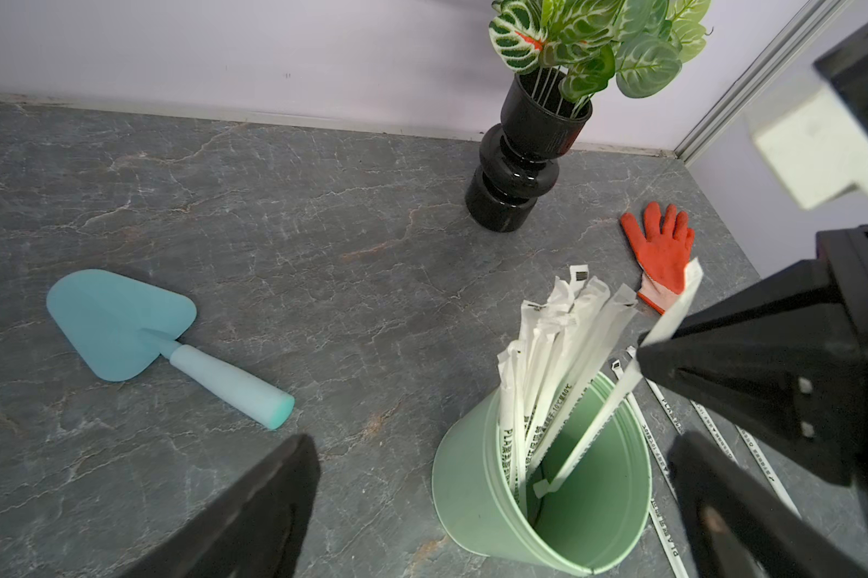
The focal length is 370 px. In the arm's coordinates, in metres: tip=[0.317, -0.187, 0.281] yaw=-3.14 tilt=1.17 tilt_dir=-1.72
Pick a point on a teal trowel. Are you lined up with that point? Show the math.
Teal trowel: pixel (120, 318)
Where the gripper would land if it went straight down: (370, 526)
Error right in the picture: about -0.224 m
Error up in the picture: about 0.124 m
Picture right, in the arm's axes = (cos(yaw), sin(yaw)) = (cos(-3.14), sin(-3.14)) = (-1.000, -0.002)
Picture up, in the arm's axes = (-sin(yaw), cos(yaw)) = (0.002, -1.000)
Move = error right * picture right + error up * picture up = -0.224 * (-1.000, -0.002) + 0.124 * (0.002, -1.000) = (0.224, -0.124) m
Target = tip + move = (0.317, -0.187) + (0.224, -0.124) = (0.541, -0.311) m
Distance to move = sqrt(0.224^2 + (-0.124)^2) = 0.256 m
Lined up (within 0.02 m)? 0.256 >= 0.02, so no
